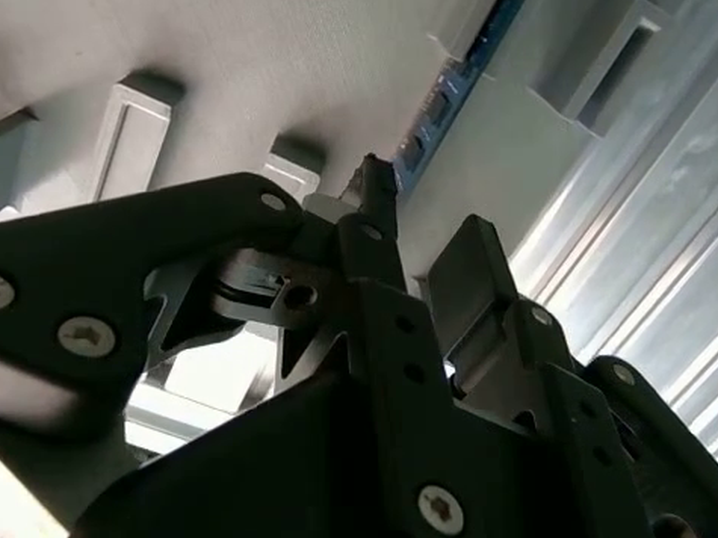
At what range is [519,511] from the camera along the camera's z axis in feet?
0.255

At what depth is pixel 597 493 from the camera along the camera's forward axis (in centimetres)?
7.7

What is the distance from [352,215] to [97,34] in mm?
106

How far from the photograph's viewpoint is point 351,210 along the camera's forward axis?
131 mm

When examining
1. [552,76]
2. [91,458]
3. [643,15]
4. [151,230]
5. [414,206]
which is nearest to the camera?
[91,458]

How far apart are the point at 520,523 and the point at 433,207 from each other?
136 mm

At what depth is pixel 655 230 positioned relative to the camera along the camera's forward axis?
0.691 ft

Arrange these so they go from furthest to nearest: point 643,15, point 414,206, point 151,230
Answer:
point 414,206 → point 643,15 → point 151,230

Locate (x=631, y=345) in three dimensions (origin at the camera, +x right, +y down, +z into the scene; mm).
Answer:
(109, 30, 236)

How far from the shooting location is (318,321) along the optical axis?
11.4 centimetres

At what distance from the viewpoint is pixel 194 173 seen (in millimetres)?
195

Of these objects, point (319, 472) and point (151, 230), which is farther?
point (151, 230)

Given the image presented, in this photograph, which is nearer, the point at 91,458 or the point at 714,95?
the point at 91,458

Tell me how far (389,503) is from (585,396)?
47 mm

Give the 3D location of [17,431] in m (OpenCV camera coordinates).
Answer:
(-0.039, 0.019, 0.069)

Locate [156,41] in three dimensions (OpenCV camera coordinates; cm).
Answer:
(-5.9, -6.6, 17.4)

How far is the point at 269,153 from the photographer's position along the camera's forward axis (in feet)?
0.593

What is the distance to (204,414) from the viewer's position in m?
0.256

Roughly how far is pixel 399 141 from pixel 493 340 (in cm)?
8.8

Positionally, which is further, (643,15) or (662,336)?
(662,336)

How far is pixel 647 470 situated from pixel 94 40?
178mm

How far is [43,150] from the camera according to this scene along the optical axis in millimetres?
192
